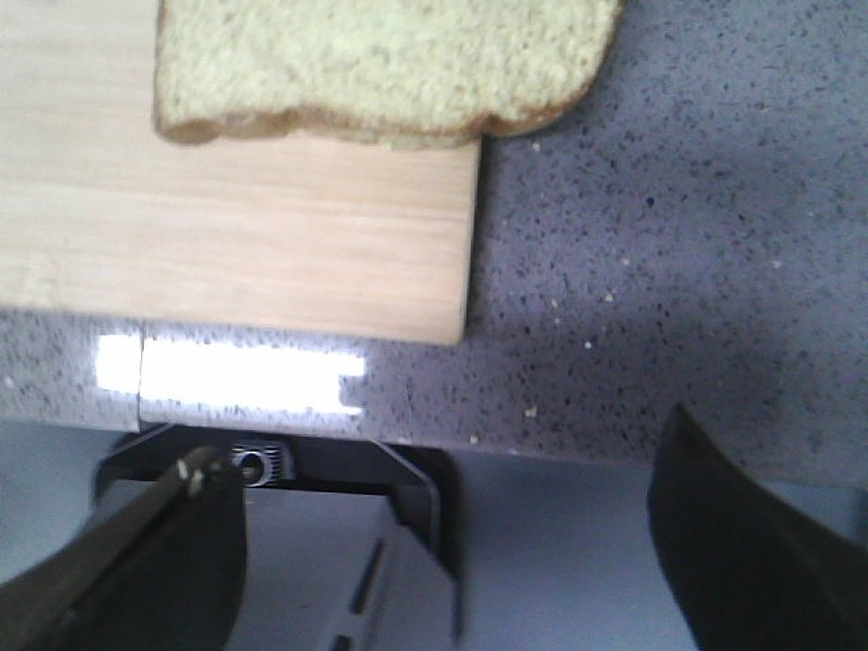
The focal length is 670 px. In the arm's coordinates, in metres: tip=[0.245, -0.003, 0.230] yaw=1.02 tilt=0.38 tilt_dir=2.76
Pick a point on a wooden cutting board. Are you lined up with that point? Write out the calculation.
Wooden cutting board: pixel (296, 231)
Where the gripper would land: (466, 406)
Error right in the picture ≈ -0.055 m
Error up in the picture ≈ 0.061 m
Picture right, in the arm's axes = (cos(yaw), sin(yaw)) = (cos(1.02), sin(1.02)) = (0.523, 0.852)
Picture up, in the arm's axes = (-sin(yaw), cos(yaw)) = (-0.852, 0.523)
Move = error right × picture right + error up × picture up = -0.055 × (0.523, 0.852) + 0.061 × (-0.852, 0.523) = (-0.081, -0.015) m
New position = tip + move = (0.245, -0.003) + (-0.081, -0.015) = (0.164, -0.018) m
Distance to move = √((-0.081)² + (-0.015)²) = 0.082 m
Lined up (within 0.02 m)? 0.082 ≥ 0.02, so no
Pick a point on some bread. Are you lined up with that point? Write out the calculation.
Bread: pixel (402, 73)
Where the gripper would land: (466, 406)
Error right in the picture ≈ -0.017 m
Error up in the picture ≈ 0.106 m
Picture right, in the arm's axes = (cos(yaw), sin(yaw)) = (cos(1.02), sin(1.02)) = (0.523, 0.852)
Picture up, in the arm's axes = (-sin(yaw), cos(yaw)) = (-0.852, 0.523)
Move = error right × picture right + error up × picture up = -0.017 × (0.523, 0.852) + 0.106 × (-0.852, 0.523) = (-0.099, 0.041) m
New position = tip + move = (0.245, -0.003) + (-0.099, 0.041) = (0.146, 0.038) m
Distance to move = √((-0.099)² + 0.041²) = 0.107 m
Lined up (within 0.02 m)? 0.107 ≥ 0.02, so no
